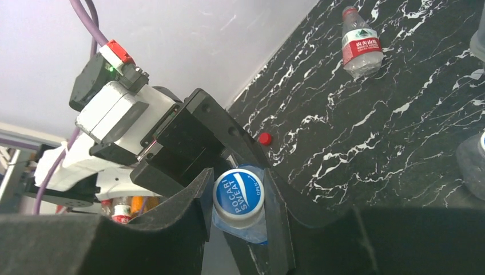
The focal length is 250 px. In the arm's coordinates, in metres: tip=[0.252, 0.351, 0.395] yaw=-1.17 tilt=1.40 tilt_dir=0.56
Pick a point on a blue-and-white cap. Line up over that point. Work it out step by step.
Blue-and-white cap: at (238, 192)
Going straight down, the gripper lands at: (392, 227)
Offset right in the picture ≈ 0.009 m, after correcting for the viewing angle (in raw pixels, the point is left of the landing spot)
Offset up in the picture ≈ -0.016 m, after correcting for the viewing angle (in raw pixels, the point is above the landing spot)
Picture right, in the arm's axes = (cos(yaw), sin(yaw)) = (cos(-1.17), sin(-1.17)) = (0.390, -0.921)
Picture up, in the arm's axes = (-sin(yaw), cos(yaw)) = (0.921, 0.390)
Move = offset right * picture right + offset up * picture up = 0.009 * (0.390, -0.921) + (-0.016) * (0.921, 0.390) = (-0.011, -0.015) m
New position = tip + move = (0.252, 0.351) + (-0.011, -0.015) = (0.241, 0.336) m
Distance to move = sqrt((-0.011)^2 + (-0.015)^2) = 0.019 m
Lined up before the move (within 0.02 m)? 0.019 < 0.02, so yes
